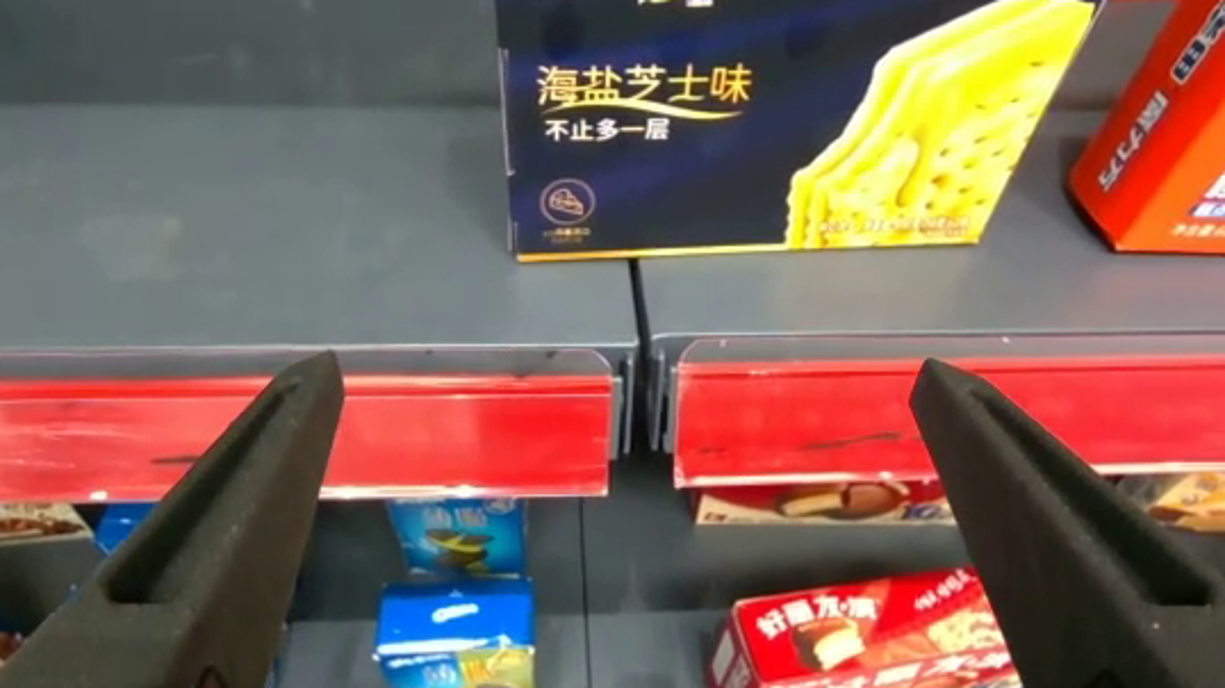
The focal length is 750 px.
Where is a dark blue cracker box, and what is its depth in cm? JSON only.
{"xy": [454, 629], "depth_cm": 45.2}
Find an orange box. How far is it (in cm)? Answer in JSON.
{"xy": [1191, 172], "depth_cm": 22.6}
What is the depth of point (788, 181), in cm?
22.8
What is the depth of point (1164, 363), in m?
0.218
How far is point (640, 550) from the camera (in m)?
0.610
